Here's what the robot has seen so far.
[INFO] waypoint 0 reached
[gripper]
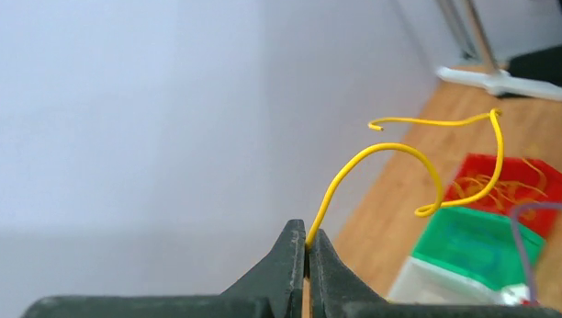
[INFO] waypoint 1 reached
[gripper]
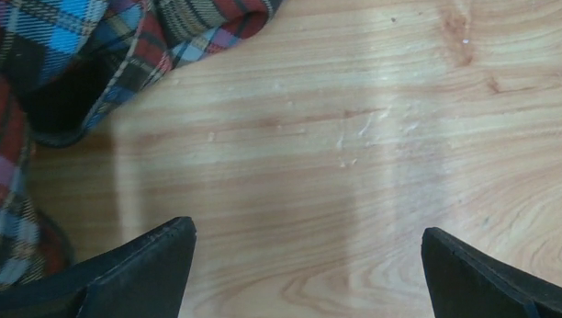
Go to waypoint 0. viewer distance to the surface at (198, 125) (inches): 29.9
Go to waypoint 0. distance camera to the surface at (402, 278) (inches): 27.0
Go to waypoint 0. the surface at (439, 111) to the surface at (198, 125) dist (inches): 24.5
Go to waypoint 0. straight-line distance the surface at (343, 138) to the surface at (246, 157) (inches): 10.0
